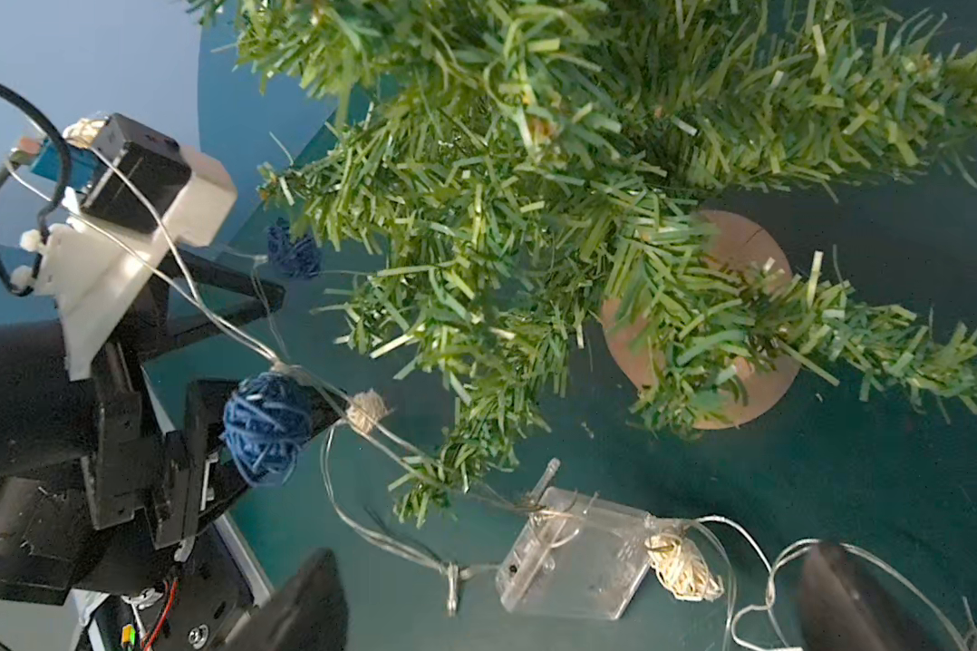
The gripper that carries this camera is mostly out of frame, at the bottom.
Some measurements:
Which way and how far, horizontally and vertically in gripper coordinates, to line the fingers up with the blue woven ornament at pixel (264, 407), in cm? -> 14 cm to the left, 9 cm down
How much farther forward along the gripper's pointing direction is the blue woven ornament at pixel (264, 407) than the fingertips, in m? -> 0.15 m
